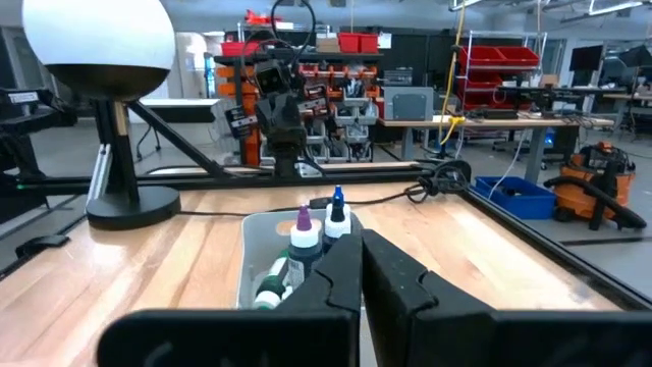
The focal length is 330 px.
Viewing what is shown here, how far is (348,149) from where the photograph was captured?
7.489ft

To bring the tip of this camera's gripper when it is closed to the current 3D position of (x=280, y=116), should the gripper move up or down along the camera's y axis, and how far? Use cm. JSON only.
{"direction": "up", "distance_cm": 13.0}

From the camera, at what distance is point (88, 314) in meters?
0.353

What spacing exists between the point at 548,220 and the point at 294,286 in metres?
2.764

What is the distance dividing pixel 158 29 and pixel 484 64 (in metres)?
3.895

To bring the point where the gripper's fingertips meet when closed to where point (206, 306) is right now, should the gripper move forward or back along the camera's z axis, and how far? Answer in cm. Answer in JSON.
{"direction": "forward", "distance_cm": 25.9}

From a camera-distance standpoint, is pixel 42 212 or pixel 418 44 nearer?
pixel 42 212

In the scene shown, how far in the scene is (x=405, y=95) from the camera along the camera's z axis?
7.371ft

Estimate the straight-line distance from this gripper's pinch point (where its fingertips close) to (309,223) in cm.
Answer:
21.8

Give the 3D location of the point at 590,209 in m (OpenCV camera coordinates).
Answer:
(1.881, 0.171, 2.361)

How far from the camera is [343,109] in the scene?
222.5 centimetres

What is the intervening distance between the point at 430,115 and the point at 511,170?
1466 mm

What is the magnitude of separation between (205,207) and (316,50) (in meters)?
1.796

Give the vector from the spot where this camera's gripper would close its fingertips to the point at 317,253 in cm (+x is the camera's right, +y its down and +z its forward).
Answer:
(-2.1, 4.8, 21.7)

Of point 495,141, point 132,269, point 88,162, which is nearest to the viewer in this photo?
point 132,269

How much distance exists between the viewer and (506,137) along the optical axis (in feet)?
13.236

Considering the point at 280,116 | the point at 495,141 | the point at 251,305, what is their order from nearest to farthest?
the point at 251,305
the point at 280,116
the point at 495,141

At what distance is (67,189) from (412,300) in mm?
861

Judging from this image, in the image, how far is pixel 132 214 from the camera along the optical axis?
1.790ft

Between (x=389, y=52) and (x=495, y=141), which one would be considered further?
(x=495, y=141)

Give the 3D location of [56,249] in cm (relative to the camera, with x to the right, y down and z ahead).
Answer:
(-39.9, 9.3, 48.3)

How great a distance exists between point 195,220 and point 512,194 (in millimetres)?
2615

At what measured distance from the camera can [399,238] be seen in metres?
0.522

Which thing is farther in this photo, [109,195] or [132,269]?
[109,195]

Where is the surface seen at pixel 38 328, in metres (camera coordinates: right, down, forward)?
(-0.294, 0.145, 0.334)

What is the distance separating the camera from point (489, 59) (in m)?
3.696

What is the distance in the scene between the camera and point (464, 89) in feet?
11.958
